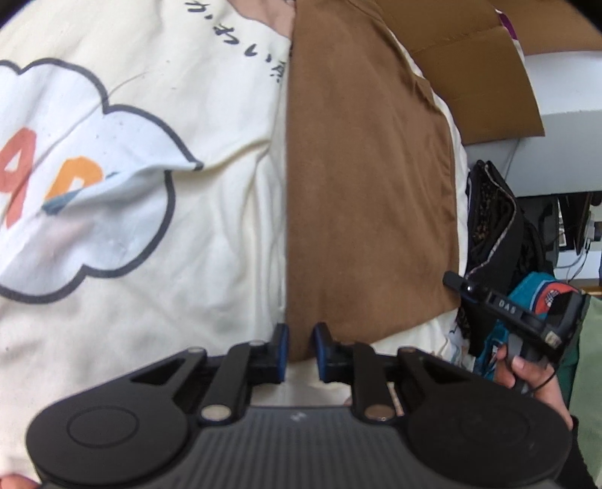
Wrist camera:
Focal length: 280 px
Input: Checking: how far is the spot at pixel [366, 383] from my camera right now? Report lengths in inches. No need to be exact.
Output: Roughly 3 inches.
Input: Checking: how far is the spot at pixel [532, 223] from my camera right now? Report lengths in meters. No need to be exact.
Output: 0.50 meters, roughly.
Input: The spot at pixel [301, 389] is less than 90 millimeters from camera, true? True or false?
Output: False.
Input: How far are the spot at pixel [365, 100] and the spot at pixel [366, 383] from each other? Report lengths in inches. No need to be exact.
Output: Around 8 inches.
